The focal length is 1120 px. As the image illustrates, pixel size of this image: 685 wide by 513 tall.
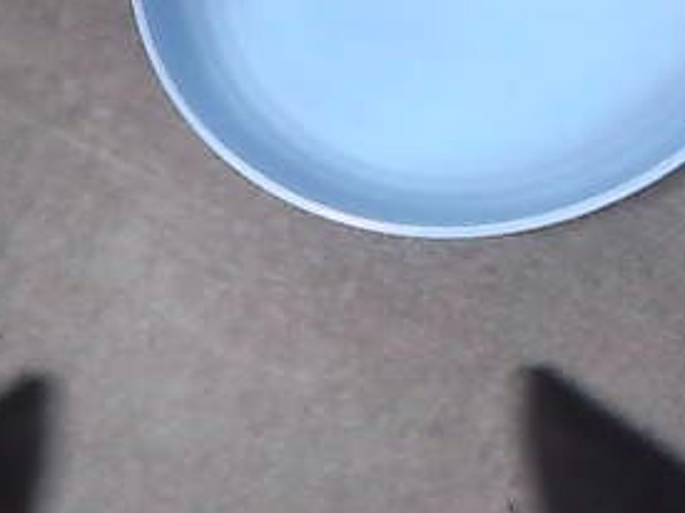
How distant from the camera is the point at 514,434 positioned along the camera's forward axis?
310mm

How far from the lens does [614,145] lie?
306 millimetres

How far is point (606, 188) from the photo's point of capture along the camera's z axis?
0.298 m

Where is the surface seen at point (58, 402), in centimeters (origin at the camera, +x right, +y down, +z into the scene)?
(-8.5, 4.4, 34.1)

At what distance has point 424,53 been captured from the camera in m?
0.328

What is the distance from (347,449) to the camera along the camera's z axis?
319 mm

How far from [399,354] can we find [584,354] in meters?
0.050

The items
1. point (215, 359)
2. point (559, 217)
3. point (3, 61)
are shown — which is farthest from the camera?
point (3, 61)

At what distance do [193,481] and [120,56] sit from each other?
135mm

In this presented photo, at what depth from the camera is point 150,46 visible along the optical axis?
0.330 meters

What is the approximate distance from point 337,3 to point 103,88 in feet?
0.267

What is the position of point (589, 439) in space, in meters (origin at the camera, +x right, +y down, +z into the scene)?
(0.022, 0.016, 0.105)

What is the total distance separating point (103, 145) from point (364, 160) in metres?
0.087

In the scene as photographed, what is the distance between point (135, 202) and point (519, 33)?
12.7cm

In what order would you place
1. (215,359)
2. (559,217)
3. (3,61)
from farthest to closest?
(3,61) > (215,359) > (559,217)

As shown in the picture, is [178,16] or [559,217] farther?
[178,16]

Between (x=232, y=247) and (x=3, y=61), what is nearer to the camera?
(x=232, y=247)

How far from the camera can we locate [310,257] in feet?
1.086

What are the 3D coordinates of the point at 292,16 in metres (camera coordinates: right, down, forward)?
(-0.015, -0.074, 0.339)

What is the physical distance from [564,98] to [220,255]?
0.110 m

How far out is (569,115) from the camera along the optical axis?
315 mm

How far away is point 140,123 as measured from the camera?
1.151 ft
